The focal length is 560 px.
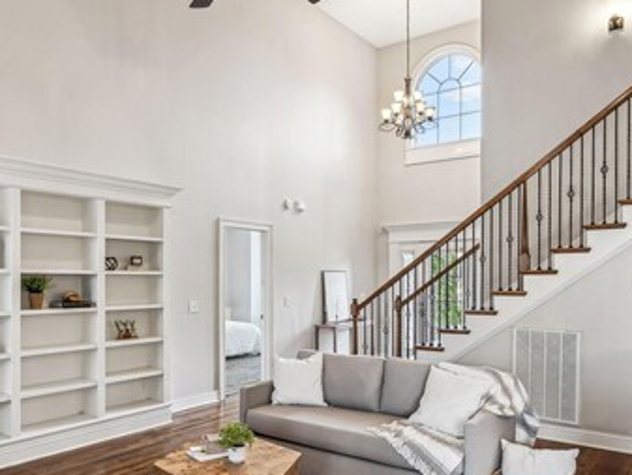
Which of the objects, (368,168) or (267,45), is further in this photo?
(368,168)

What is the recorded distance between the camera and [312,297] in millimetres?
8057

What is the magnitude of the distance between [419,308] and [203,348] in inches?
96.3

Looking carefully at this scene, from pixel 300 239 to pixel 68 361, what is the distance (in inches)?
149

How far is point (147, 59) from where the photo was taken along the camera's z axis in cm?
583

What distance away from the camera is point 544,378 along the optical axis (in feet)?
16.2

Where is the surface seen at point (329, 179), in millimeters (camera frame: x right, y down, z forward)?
(173, -841, 8533)

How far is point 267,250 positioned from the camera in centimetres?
731

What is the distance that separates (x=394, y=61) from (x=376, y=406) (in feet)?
23.2

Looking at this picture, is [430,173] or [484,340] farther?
[430,173]

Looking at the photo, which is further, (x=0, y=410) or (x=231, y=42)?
(x=231, y=42)

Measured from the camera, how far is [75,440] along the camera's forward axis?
14.9 feet

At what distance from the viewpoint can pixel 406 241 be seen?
932 cm

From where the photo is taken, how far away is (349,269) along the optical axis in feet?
29.1

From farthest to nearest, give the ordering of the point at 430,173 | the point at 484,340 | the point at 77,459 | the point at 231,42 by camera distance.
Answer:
the point at 430,173 → the point at 231,42 → the point at 484,340 → the point at 77,459

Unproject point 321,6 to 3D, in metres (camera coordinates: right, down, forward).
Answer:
(0.05, -3.29, 8.44)

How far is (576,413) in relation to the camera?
4762 mm

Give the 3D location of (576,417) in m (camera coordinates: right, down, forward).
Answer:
(2.20, 1.54, 4.76)

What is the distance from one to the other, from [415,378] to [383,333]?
2537 millimetres

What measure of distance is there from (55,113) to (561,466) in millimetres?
4791

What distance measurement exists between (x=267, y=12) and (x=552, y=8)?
3378 millimetres

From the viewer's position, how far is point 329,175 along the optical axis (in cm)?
855

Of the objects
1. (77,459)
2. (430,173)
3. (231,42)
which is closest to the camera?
(77,459)
